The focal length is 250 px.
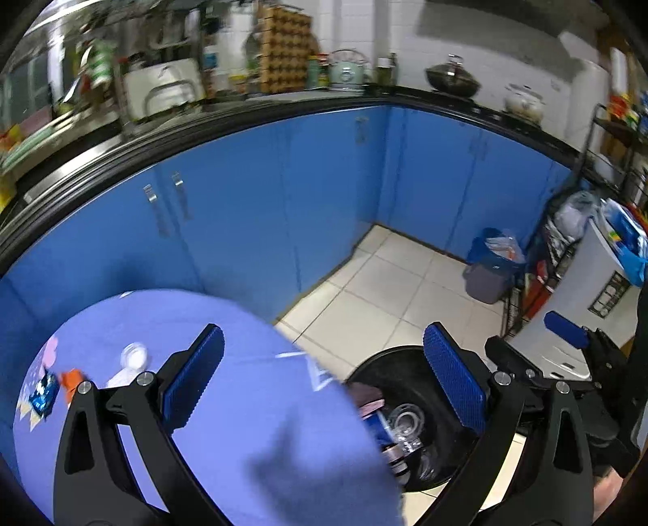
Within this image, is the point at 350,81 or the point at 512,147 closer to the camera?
the point at 512,147

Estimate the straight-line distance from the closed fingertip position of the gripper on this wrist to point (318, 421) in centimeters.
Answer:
14.3

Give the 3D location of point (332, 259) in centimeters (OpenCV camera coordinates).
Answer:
(4.6, -0.6, 112.8)

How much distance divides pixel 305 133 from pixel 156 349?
0.636 meters

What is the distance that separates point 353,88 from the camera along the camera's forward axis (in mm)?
1103

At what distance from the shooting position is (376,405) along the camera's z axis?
45.0 cm

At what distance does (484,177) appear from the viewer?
3.041 ft

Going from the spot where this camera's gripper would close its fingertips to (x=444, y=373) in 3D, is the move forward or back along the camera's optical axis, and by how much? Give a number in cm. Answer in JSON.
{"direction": "back", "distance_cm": 4.5}

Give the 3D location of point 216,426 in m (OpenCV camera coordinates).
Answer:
(-0.106, 0.166, 0.192)

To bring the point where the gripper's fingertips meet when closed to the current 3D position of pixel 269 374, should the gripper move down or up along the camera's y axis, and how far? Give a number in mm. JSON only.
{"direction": "down", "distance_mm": 86}

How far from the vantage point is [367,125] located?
89.4 centimetres

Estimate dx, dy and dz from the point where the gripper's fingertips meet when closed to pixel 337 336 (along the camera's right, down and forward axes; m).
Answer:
(0.060, 0.262, 0.809)

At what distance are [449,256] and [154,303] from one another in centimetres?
140.1

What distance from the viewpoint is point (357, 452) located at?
181 millimetres

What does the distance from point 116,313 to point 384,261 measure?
118.2 cm

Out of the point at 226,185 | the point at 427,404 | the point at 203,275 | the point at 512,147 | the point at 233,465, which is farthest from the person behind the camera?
the point at 512,147

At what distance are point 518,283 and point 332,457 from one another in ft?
4.160

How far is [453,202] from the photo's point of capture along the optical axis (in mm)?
1103

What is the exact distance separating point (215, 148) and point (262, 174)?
0.162m

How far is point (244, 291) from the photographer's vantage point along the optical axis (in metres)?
0.729

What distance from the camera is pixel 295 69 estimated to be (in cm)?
91.8

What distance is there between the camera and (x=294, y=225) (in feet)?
2.627

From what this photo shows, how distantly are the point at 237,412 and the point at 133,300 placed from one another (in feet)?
0.799

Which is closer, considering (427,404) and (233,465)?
(233,465)

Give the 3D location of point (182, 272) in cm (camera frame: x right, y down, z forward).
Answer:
(-31.4, 2.7, 49.9)

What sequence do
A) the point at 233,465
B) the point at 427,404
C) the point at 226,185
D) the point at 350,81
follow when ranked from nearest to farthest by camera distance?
the point at 233,465, the point at 427,404, the point at 226,185, the point at 350,81

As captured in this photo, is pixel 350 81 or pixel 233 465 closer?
pixel 233 465
